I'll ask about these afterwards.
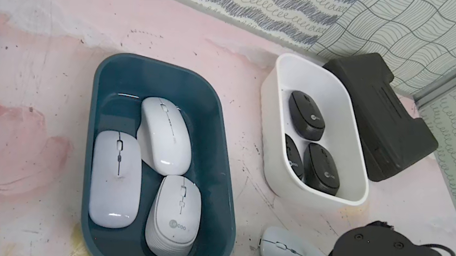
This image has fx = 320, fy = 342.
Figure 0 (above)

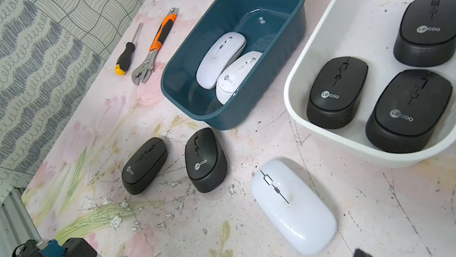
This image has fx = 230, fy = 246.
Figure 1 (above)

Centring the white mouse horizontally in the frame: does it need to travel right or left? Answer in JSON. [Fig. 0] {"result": "right"}
